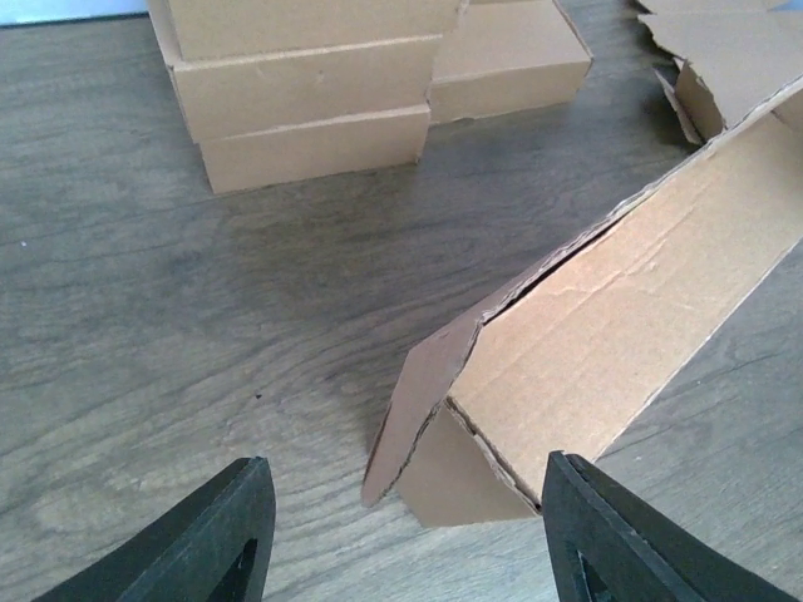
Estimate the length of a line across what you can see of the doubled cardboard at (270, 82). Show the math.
True span ≈ 18.6 cm
Endpoints: (168, 69), (422, 102)
Apparent span = √((422 − 168)² + (102 − 69)²) = 256 px
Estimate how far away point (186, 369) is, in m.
0.338
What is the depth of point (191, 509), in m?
0.070
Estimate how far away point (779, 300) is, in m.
0.450
